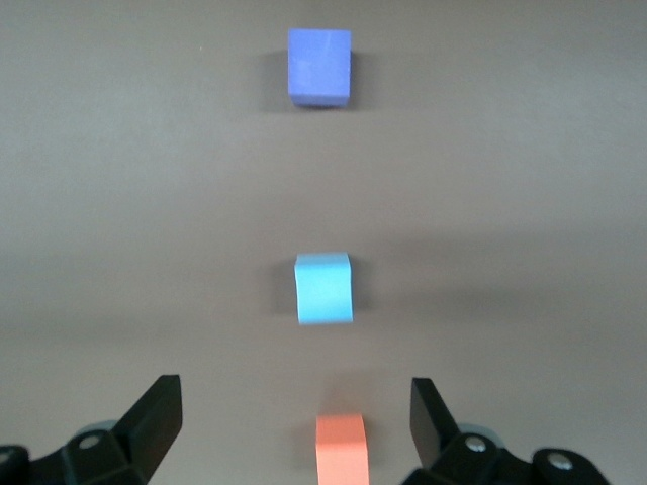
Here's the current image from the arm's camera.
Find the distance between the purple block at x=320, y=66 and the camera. Estimated at 37.6 cm.
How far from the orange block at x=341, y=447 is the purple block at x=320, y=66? 42.2 cm or so.
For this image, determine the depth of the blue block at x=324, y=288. Approximately 41.8 cm.
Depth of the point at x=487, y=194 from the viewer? About 46.1 cm.
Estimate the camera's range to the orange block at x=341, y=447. Depth: 46.1 cm.
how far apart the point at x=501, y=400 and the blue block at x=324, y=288 About 29.9 cm.
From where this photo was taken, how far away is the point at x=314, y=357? Its depth is about 49.7 cm.
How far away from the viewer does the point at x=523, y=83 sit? Estimated at 43.8 cm.
